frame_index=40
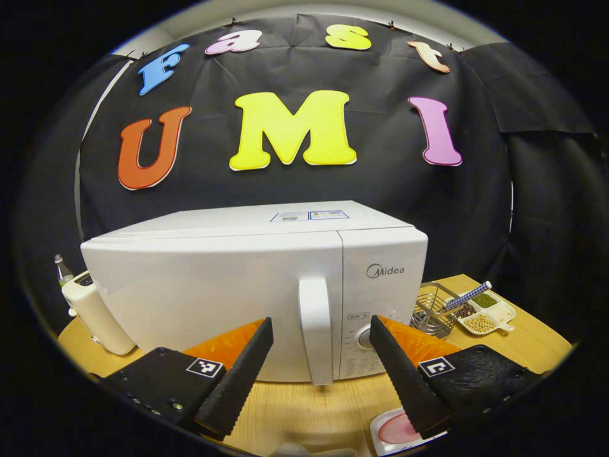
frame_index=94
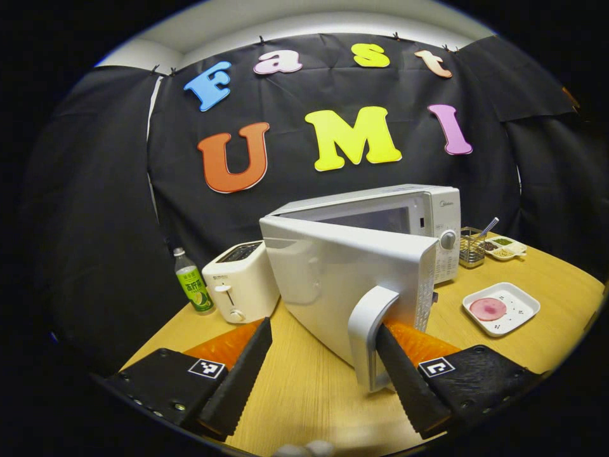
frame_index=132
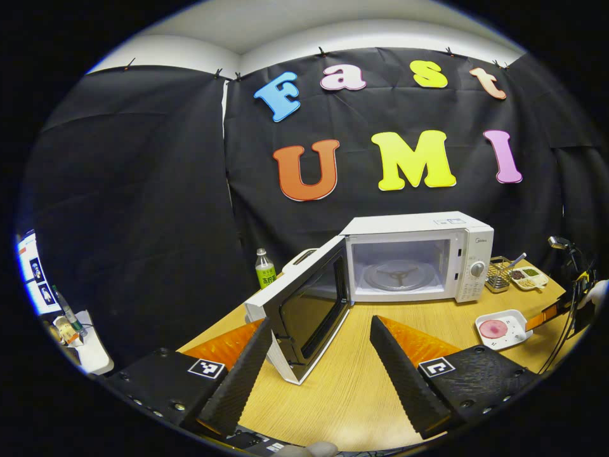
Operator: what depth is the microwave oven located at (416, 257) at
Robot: About 60.4 cm.
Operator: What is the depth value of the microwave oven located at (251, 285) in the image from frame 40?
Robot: About 14.6 cm.
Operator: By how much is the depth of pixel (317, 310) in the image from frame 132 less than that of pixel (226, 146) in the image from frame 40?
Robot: 11.4 cm.
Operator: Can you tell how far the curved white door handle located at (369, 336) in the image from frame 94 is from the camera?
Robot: About 11.4 cm.
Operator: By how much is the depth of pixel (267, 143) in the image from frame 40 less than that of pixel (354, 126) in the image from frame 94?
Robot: 17.8 cm.
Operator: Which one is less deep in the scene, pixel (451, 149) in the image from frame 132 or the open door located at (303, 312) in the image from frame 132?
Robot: The open door located at (303, 312) in the image from frame 132.
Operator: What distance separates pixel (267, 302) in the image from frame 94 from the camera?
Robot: About 40.4 cm.
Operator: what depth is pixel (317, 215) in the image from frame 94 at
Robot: About 37.5 cm.
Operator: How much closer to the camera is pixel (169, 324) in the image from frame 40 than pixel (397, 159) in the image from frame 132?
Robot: 57.2 cm.
